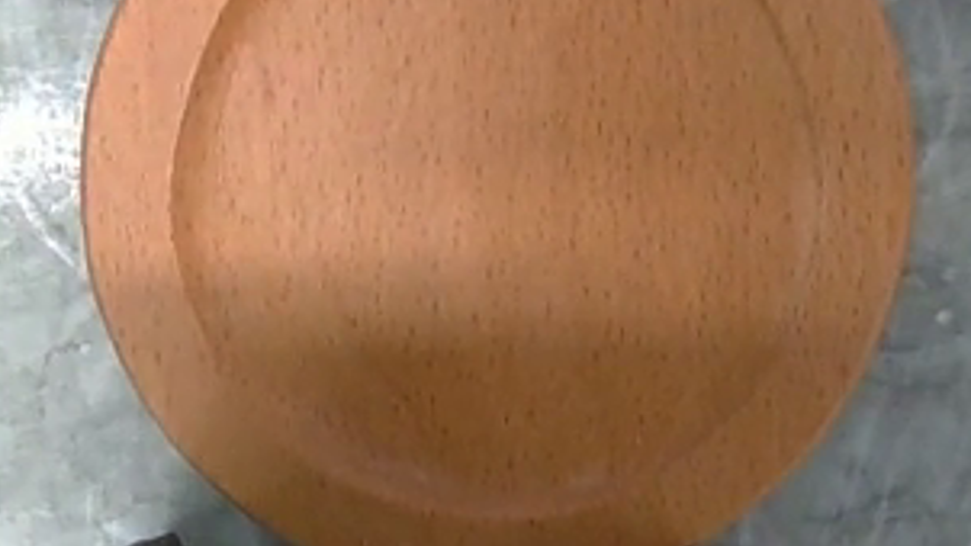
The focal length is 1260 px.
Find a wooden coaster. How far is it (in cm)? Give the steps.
Pixel: (506, 152)
Edge pixels: (85, 175), (911, 175)
Size in the image = 911 - 85 = 826 px
True size ≈ 8.9 cm
Depth = focal length * true size / size in the image = 1260 * 8.9 / 826 = 13.6 cm
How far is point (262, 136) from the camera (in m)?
0.135
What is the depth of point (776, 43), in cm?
13.2
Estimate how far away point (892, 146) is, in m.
0.134
